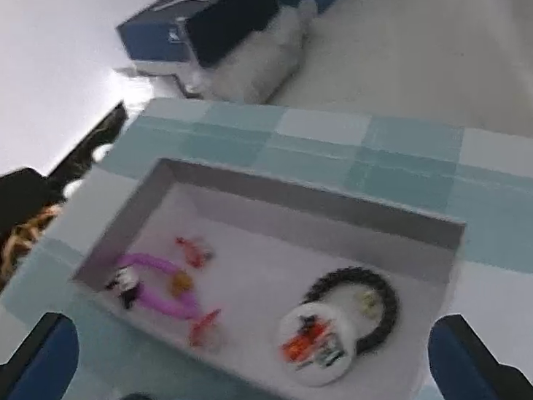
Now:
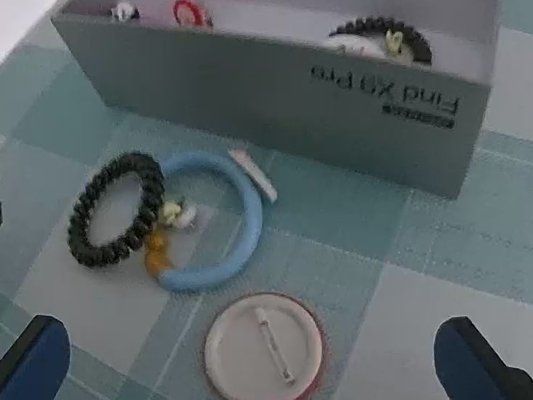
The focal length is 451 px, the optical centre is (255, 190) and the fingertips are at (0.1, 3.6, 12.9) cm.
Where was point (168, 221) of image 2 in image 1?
out of view
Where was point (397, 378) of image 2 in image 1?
out of view
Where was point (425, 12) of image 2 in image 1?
[397, 262]
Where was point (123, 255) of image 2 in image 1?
out of view
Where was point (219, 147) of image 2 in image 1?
[210, 399]
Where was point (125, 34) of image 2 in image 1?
[126, 306]
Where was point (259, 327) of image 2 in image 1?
out of view
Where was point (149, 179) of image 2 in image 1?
out of view
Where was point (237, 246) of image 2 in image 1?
out of view
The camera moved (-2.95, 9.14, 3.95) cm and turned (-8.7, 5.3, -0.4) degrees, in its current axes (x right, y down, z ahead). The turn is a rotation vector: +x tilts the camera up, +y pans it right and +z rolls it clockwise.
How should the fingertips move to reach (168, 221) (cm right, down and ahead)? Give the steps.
Match in image 1: out of view, so can't triangulate
Depth ≈ 17.3 cm
Right of the camera = (x - centre x) × depth / focal length = (168 - 255) × 17.3 / 451 = -3.3 cm
Down from the camera = (y - centre y) × depth / focal length = (221 - 190) × 17.3 / 451 = 1.2 cm
From the fingertips = (right, down, depth) - fingertips = (-3.3, 1.2, 17.3) - (0.1, 3.6, 12.9) = (-3.4, -2.4, 4.4) cm
If I closed now, would that point be between the fingertips? no
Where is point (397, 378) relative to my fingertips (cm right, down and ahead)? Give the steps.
Match in image 1: out of view, so can't triangulate
Depth ≈ 13.1 cm
Right of the camera ≈ 4.6 cm
Down from the camera ≈ 6.0 cm
From the fingertips = (right, down, depth) - fingertips = (4.6, 6.0, 13.1) - (0.1, 3.6, 12.9) = (4.5, 2.4, 0.2) cm
If I closed now, would that point be between the fingertips? no
